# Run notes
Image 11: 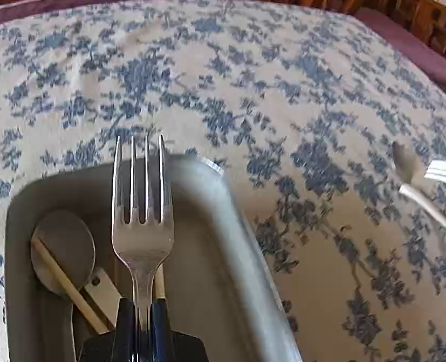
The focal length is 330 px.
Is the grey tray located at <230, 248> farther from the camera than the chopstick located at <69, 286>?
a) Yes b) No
a
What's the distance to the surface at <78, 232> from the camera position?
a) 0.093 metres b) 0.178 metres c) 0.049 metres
b
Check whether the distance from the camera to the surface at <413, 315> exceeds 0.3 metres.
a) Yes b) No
b
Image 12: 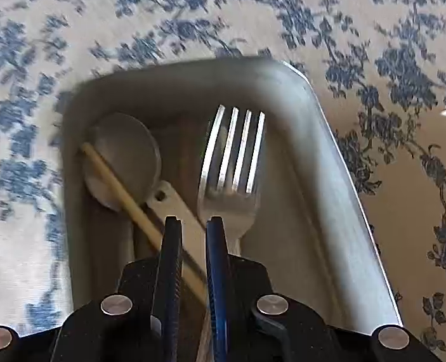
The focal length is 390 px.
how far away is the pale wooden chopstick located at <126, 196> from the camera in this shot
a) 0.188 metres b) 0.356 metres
a
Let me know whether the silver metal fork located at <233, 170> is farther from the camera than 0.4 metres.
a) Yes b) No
b
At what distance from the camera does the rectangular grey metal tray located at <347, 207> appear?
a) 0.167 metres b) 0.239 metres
a
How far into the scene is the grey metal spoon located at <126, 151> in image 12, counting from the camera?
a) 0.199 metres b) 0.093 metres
a
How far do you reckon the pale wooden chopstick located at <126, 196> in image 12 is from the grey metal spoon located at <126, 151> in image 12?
0.026 metres
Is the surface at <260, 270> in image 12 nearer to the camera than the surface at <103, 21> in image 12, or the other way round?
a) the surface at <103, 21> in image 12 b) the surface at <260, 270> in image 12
b
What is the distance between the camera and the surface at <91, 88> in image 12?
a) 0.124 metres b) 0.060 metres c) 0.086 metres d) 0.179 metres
d
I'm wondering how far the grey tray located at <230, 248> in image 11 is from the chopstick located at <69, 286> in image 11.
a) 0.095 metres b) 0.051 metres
a
